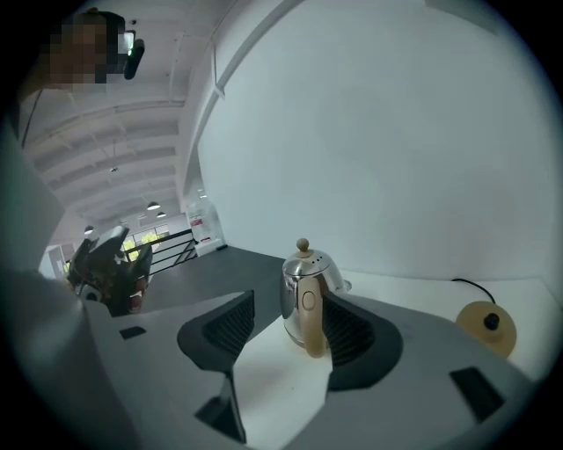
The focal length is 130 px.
Question: How far is point <274, 113> from where the picture was taken (cm)? Number only.
Answer: 49.6

Question: Estimate depth: point <347, 235>. Give it in cm. Number only.
Answer: 41.9

Question: Find the depth of point <268, 335>. Give it in cm. Number only.
Answer: 25.8

Question: Find the distance between point <214, 171> and the camera. Give it in cm. Number only.
Answer: 114.2

Question: What's the camera-distance offset of point <194, 137> beyond point <177, 281> (cm)? Number only.
Answer: 61.5

Question: How far off is point <305, 198> from whoever took this picture (cm)? Number only.
Answer: 50.9

